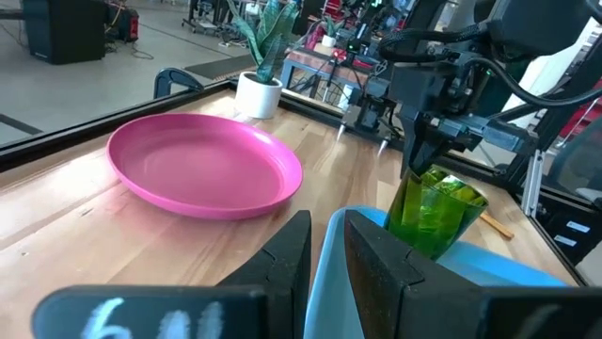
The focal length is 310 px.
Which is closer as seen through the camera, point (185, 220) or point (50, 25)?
point (185, 220)

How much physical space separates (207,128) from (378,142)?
0.418m

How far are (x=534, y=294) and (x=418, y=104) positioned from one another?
10.60 inches

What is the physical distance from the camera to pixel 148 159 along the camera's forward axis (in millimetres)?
404

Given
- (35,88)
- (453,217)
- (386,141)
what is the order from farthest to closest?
1. (35,88)
2. (386,141)
3. (453,217)

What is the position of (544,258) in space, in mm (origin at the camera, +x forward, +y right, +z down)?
(492, 393, 141)

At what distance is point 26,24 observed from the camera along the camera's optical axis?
2.583m

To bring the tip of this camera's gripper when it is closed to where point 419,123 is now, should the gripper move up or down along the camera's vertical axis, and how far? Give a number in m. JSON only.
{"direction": "up", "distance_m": 0.070}

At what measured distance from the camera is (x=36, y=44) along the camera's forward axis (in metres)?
2.645

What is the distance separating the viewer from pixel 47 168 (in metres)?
0.344

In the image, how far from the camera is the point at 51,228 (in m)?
0.280

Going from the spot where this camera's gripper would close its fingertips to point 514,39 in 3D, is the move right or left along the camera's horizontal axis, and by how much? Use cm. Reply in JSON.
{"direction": "right", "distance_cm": 15.1}

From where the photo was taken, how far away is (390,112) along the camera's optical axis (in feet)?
2.489

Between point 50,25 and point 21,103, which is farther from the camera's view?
point 50,25

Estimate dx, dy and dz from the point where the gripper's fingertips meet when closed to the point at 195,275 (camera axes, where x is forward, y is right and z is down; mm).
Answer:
(171, -110, 76)

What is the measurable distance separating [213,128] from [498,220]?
0.544 metres

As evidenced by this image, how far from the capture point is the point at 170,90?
66.4 cm

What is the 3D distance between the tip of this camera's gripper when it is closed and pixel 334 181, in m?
0.409

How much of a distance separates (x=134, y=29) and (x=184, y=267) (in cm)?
436.4

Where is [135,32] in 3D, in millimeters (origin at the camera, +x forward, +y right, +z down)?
(3782, -2096, -1748)

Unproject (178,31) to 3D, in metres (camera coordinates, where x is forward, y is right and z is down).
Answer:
(4.717, -1.948, -2.190)

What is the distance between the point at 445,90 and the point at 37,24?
3499mm

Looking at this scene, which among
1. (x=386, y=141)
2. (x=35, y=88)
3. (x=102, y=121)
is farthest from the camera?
(x=35, y=88)

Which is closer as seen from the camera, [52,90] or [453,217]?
[453,217]

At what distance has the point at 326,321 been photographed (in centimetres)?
27.4

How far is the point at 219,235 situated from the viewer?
332mm

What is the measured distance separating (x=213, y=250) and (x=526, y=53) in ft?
1.082
